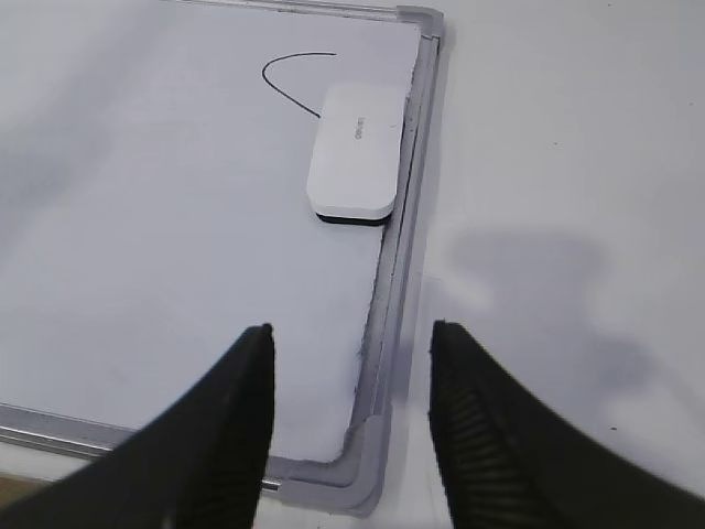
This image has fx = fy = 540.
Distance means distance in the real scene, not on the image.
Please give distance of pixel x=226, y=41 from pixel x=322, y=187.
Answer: 234 mm.
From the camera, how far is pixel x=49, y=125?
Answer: 450 mm.
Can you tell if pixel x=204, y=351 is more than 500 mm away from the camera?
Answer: No.
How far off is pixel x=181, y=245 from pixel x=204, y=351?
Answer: 85 mm.
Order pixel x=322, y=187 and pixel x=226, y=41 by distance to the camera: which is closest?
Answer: Pixel x=322, y=187.
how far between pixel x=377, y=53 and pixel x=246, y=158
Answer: 170 mm.
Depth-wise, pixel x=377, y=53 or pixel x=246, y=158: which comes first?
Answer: Pixel x=246, y=158.
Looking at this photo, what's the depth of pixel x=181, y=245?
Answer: 374 mm.
